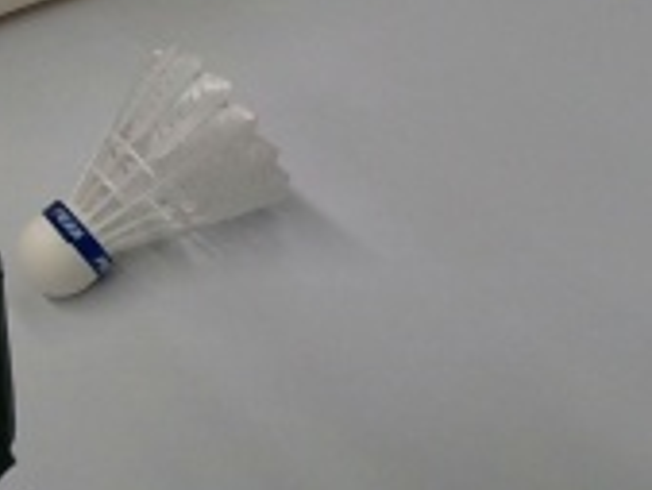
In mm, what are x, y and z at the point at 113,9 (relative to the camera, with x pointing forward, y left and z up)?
(375, 96, 106)

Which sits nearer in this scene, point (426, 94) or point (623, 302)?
point (623, 302)

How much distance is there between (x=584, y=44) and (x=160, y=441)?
24.4 cm

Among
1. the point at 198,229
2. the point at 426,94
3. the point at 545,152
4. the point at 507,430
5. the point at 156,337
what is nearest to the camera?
the point at 507,430

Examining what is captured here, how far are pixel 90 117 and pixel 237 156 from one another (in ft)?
0.324

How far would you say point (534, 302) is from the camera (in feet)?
0.821

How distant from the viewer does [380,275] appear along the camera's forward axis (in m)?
0.258

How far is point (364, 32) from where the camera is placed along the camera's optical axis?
14.17 inches

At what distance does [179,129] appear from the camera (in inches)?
9.42

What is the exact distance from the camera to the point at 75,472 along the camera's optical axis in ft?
0.698

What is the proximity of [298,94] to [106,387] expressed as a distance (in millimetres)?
147

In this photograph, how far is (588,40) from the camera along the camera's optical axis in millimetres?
353

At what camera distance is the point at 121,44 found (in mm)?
354

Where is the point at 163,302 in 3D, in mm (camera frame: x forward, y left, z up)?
(252, 48, -17)

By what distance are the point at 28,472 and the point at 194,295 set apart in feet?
0.226

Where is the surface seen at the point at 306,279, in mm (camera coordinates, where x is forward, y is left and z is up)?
(258, 6, -10)

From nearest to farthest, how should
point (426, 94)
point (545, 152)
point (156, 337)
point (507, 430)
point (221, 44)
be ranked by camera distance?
point (507, 430), point (156, 337), point (545, 152), point (426, 94), point (221, 44)

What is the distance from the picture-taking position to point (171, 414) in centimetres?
22.4

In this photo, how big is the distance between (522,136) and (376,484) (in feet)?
0.496

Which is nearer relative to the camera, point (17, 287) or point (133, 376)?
point (133, 376)

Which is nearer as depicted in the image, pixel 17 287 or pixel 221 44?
pixel 17 287

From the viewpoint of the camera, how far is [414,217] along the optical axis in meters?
0.277

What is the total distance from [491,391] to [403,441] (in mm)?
29
